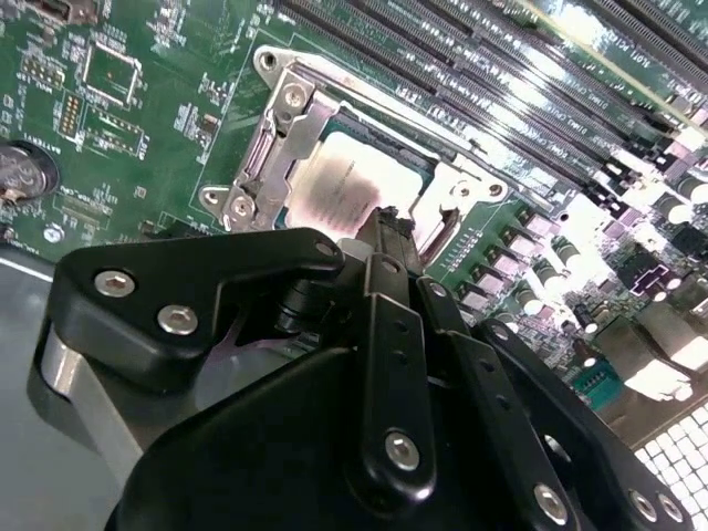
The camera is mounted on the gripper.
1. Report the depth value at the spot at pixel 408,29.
136 millimetres.
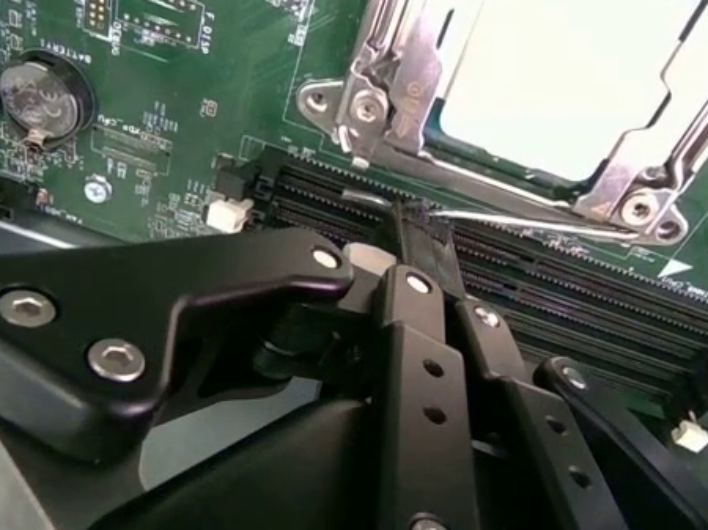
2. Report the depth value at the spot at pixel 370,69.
140 millimetres.
